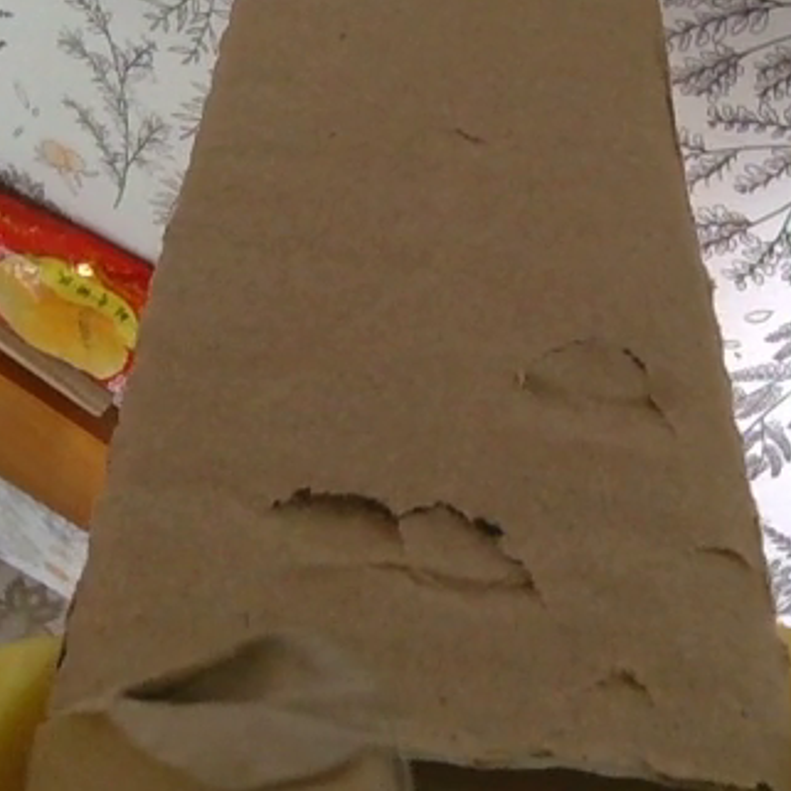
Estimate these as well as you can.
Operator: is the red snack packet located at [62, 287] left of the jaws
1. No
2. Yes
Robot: 2. Yes
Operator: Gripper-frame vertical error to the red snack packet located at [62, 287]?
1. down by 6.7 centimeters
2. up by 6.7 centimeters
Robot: 1. down by 6.7 centimeters
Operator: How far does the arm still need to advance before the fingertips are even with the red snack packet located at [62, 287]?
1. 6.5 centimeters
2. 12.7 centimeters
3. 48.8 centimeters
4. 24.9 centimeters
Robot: 4. 24.9 centimeters
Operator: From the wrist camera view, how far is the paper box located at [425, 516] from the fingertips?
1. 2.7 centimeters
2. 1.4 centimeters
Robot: 1. 2.7 centimeters
